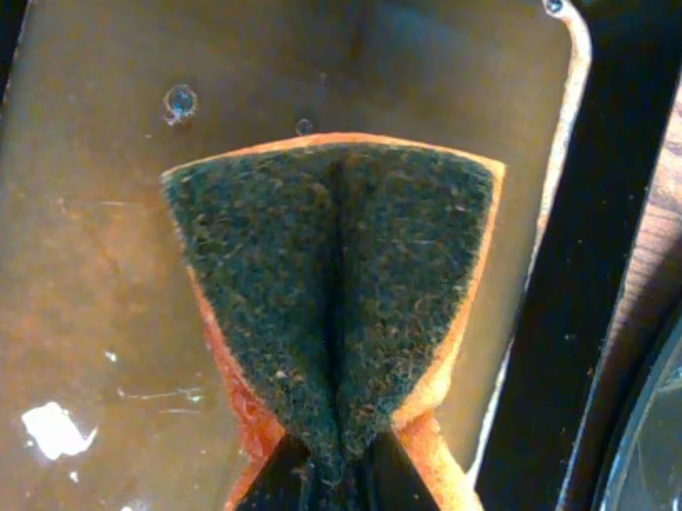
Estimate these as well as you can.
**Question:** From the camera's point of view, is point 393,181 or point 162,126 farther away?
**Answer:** point 162,126

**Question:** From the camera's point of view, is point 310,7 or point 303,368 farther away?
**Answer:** point 310,7

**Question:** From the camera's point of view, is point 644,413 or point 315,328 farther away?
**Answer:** point 644,413

